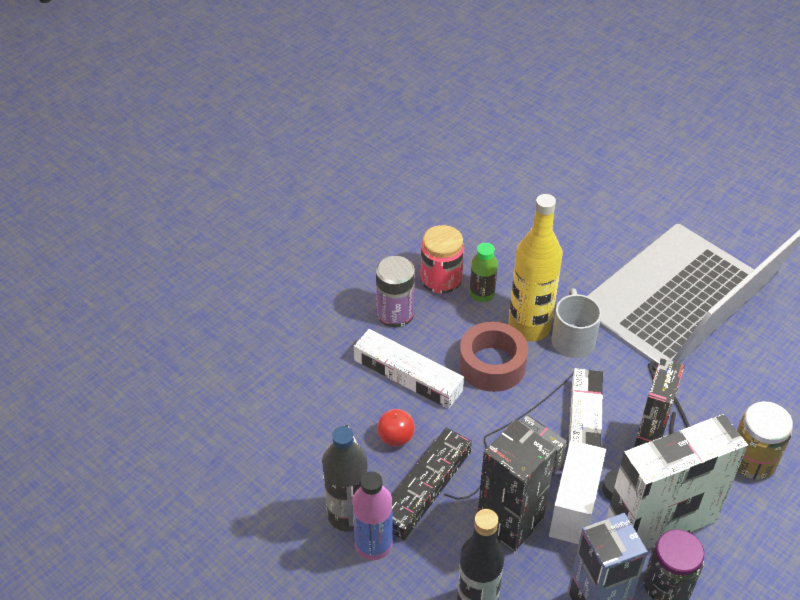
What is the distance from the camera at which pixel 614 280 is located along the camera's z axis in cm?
202.5

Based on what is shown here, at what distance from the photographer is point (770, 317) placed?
1.98 metres

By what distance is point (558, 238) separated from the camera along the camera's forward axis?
211.4 cm

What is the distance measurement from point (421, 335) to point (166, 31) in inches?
42.73

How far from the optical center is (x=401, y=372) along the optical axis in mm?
1854

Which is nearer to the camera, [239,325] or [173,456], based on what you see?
[173,456]

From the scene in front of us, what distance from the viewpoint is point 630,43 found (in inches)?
99.78

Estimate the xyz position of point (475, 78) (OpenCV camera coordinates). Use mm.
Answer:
(167, -489, 2447)

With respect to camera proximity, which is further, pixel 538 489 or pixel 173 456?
pixel 173 456

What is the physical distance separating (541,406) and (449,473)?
0.22 metres

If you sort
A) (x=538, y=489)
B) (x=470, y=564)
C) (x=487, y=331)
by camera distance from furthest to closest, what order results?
(x=487, y=331), (x=538, y=489), (x=470, y=564)

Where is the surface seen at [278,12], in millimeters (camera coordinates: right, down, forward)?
(-287, -678, 2618)

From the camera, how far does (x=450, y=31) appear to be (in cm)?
256.6

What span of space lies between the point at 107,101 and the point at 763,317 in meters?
1.42

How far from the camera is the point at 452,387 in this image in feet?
5.99

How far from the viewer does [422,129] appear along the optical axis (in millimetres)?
2330

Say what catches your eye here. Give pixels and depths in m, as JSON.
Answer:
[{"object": "can", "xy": [395, 291], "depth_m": 1.889}]

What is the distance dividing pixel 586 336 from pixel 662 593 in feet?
1.53
